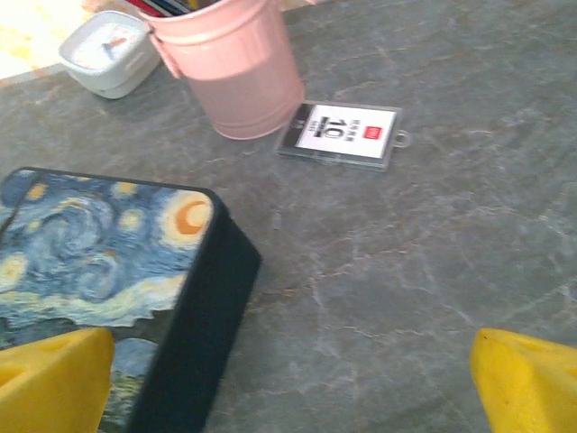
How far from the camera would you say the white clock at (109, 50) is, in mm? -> About 380 mm.
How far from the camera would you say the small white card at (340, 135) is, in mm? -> About 269 mm.
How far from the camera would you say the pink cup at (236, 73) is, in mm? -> About 250 mm.
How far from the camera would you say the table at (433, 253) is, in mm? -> About 217 mm.
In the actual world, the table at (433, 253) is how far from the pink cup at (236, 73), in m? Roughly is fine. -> About 0.18 m.
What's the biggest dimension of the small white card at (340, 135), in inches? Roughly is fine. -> About 3 in.
